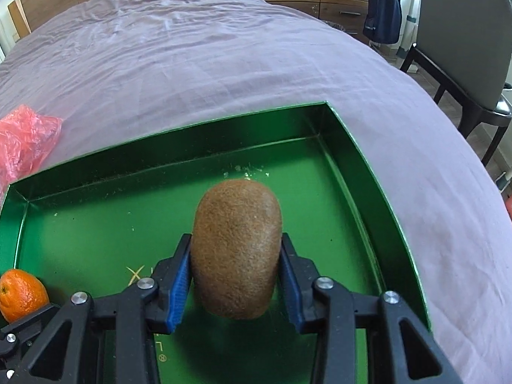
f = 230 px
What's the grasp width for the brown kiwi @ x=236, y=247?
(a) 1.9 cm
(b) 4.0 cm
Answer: (b)
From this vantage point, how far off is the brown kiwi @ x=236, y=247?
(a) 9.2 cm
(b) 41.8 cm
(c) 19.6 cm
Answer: (a)
